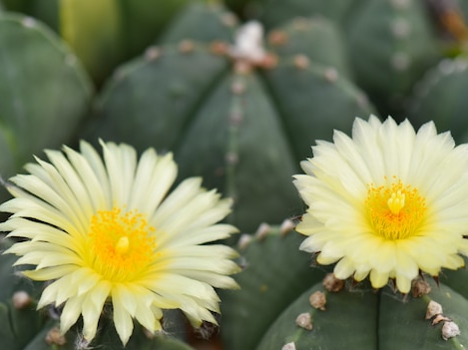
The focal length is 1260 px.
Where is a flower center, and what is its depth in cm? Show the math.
Position in the image: (120, 243)
Edges: (119, 208), (122, 280)
Apparent size = sqrt((122 - 119)**2 + (280 - 208)**2) = 72 px
True size ~ 1.5 cm
Distance from the camera = focal length * true size / apparent size = 1260 * 1.5 / 72 = 26.2 cm
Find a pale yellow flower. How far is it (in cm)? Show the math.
Position in the image: (119, 237)
Edges: (11, 199), (236, 285)
Apparent size = sqrt((236 - 11)**2 + (285 - 199)**2) = 241 px
True size ~ 5.0 cm
Distance from the camera = focal length * true size / apparent size = 1260 * 5.0 / 241 = 26.1 cm
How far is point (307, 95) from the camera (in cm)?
32.3
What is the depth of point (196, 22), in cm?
35.9
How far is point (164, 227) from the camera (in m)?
0.272
